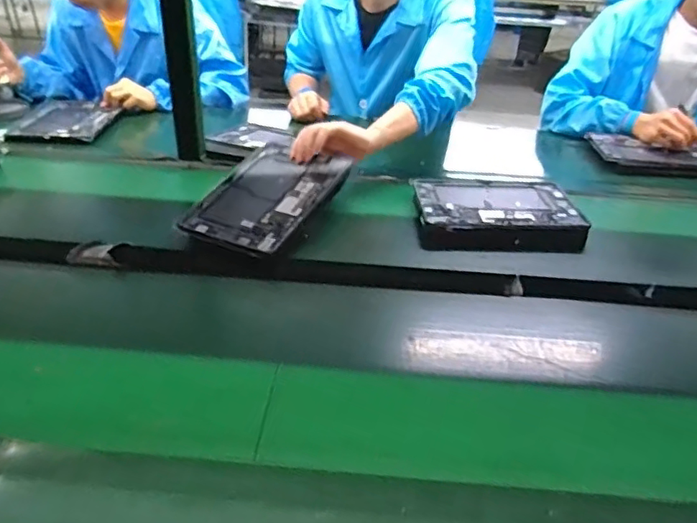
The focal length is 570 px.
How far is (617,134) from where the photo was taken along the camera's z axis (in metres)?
1.212

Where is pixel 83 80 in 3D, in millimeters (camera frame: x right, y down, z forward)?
(-677, -464, 1446)

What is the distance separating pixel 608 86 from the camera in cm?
129.2

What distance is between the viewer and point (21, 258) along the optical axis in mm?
761

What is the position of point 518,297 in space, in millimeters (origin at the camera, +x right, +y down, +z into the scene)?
(223, 47, 744)

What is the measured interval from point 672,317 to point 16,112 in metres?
1.312

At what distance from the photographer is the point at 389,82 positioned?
1.288 m

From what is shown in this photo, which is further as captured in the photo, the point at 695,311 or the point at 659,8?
the point at 659,8

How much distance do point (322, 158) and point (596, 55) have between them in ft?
2.525

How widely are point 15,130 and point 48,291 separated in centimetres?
58.8

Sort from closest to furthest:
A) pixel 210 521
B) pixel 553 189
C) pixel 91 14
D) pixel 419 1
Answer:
pixel 210 521 → pixel 553 189 → pixel 419 1 → pixel 91 14

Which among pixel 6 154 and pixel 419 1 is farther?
pixel 419 1

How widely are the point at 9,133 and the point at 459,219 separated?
2.893 ft

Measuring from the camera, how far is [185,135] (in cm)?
100.6

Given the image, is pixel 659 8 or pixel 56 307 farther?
pixel 659 8

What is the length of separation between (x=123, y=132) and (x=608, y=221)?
99.4cm

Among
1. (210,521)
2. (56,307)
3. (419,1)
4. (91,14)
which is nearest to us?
(210,521)

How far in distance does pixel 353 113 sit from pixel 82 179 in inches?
24.56

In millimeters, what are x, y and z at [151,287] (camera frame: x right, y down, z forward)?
(-258, 33, 740)

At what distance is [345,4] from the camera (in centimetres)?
127.7

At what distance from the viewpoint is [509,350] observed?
64.9cm

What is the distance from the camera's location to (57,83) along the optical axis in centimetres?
136.9

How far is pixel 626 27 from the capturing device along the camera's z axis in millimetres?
1256
